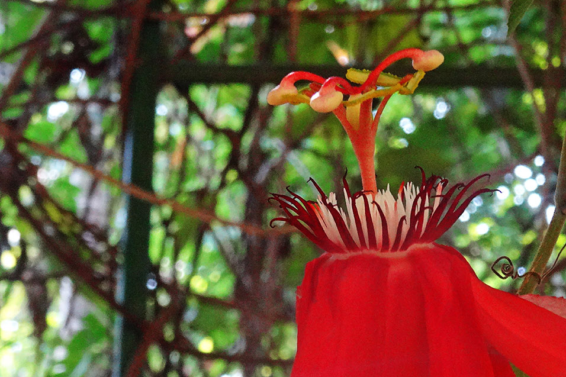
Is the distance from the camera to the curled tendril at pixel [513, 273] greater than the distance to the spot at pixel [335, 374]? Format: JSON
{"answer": true}

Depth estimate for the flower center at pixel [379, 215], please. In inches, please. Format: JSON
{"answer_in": 8.2}

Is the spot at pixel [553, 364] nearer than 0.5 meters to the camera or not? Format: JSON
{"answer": true}

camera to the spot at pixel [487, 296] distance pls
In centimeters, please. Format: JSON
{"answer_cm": 20.0}

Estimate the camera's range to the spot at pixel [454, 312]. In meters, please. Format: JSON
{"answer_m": 0.198}

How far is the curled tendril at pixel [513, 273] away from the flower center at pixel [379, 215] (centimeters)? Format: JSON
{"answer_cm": 3.6}

